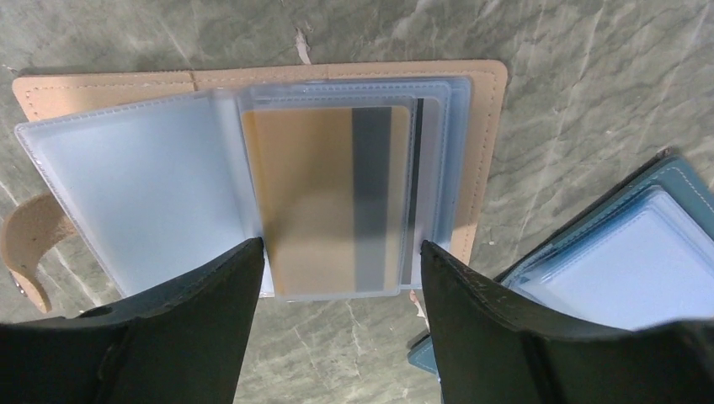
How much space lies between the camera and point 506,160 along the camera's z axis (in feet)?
0.468

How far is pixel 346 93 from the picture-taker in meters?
0.120

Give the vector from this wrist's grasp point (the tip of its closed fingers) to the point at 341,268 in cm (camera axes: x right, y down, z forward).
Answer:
(0.0, 1.0, 0.5)

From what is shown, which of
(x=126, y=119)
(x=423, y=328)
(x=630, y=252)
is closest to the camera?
(x=126, y=119)

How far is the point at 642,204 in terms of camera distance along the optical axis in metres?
0.145

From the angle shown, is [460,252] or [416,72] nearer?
[416,72]

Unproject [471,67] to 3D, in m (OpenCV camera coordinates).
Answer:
(0.038, -0.045, 0.120)

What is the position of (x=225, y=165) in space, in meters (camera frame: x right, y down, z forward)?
(-0.047, -0.014, 0.129)

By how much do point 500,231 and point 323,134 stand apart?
94 mm

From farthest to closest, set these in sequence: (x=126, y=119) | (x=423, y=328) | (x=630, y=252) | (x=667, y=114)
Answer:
1. (x=423, y=328)
2. (x=630, y=252)
3. (x=667, y=114)
4. (x=126, y=119)

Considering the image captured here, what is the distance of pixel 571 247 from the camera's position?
0.161m

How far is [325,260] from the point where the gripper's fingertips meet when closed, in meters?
0.009

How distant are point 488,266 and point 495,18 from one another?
0.110 meters

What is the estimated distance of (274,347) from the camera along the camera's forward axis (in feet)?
0.668

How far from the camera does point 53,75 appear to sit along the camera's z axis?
0.383 ft

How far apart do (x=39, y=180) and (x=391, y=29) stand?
0.142 meters

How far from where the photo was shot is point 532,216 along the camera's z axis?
0.159 meters

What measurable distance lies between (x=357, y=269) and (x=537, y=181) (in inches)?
3.28

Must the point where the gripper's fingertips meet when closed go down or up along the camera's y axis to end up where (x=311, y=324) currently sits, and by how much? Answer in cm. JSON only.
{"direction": "down", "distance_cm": 4.7}

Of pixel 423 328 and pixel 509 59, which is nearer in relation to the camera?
pixel 509 59

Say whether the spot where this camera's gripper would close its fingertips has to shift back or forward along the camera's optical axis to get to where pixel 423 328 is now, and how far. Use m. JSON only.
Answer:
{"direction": "forward", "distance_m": 0.051}

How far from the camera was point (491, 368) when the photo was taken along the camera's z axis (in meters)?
0.072

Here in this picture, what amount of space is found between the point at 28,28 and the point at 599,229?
0.218 metres

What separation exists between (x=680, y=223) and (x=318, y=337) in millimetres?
178

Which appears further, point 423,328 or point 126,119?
point 423,328

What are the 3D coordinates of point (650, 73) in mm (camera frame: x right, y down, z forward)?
(103, -46, 126)

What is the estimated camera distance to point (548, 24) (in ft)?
0.379
